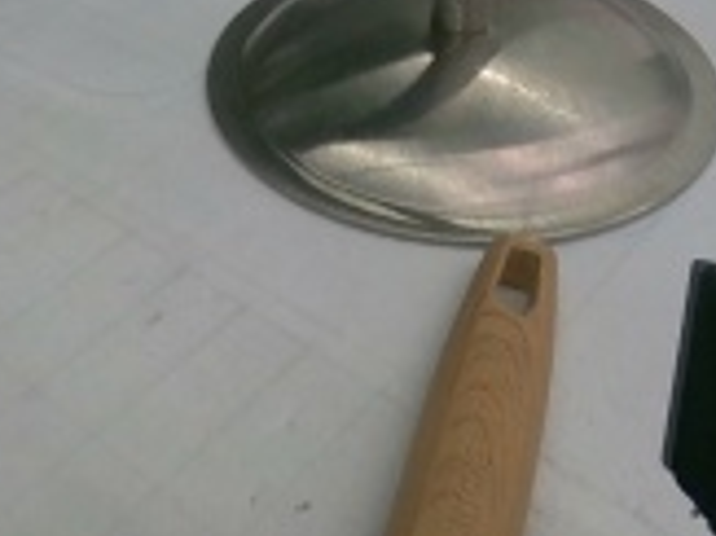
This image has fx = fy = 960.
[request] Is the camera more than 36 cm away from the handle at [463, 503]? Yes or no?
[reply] no
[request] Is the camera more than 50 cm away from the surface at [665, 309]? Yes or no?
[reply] no
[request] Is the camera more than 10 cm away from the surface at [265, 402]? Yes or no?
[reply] yes
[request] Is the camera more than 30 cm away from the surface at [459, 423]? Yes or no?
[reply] no
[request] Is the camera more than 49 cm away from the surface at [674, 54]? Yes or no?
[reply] no
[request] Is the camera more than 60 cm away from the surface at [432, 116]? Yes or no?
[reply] no
